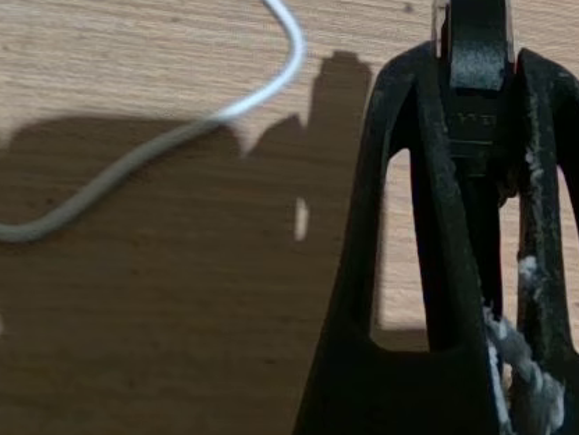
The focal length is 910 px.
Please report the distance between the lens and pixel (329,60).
22.4 centimetres or so.

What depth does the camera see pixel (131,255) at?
The camera is 19.7 centimetres from pixel (131,255).

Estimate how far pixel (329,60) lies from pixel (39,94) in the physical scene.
~6.8 centimetres

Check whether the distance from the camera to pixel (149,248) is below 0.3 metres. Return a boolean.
true

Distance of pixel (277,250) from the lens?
Pixel (277,250) sits about 20.3 centimetres away.

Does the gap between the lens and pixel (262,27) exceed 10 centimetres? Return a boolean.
true

